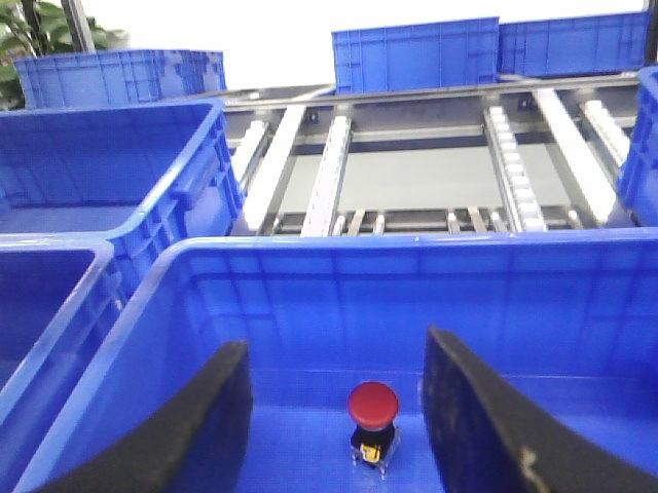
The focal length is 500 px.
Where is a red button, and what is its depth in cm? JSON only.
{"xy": [373, 405], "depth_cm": 38.1}
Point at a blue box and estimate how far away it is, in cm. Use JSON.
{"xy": [442, 53], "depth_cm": 125.9}
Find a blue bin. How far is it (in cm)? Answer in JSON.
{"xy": [556, 308], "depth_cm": 41.4}
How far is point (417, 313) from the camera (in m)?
0.436
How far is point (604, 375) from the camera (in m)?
0.453
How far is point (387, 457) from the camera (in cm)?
40.7
